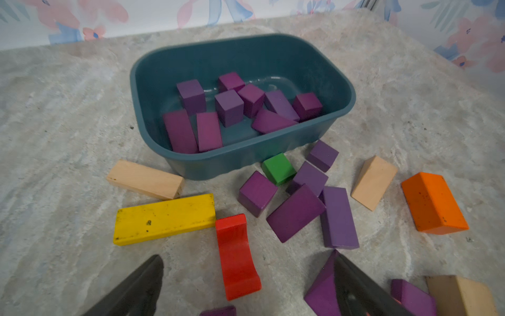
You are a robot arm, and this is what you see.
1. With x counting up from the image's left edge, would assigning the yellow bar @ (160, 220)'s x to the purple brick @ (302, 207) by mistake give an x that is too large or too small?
too small
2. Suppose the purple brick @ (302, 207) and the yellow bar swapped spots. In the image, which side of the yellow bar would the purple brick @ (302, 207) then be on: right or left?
left
